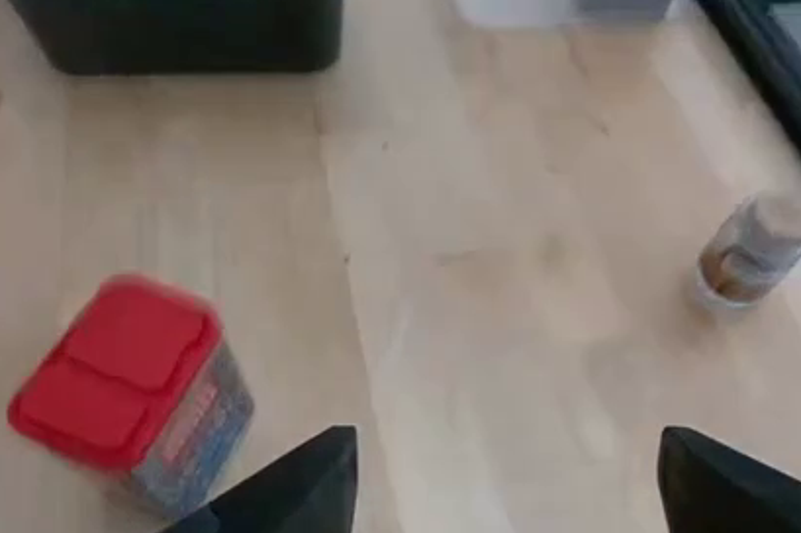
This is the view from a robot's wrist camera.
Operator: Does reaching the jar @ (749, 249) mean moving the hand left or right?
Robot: right
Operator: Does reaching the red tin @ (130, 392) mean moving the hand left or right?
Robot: left
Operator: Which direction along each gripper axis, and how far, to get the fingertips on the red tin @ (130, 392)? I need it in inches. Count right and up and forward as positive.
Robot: -4.5, -1.3, 3.6
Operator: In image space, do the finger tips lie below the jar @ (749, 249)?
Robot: yes
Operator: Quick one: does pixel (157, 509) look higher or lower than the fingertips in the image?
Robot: lower
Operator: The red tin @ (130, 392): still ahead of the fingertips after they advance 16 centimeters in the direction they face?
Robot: no
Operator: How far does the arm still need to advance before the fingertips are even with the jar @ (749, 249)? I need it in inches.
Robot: 8.2
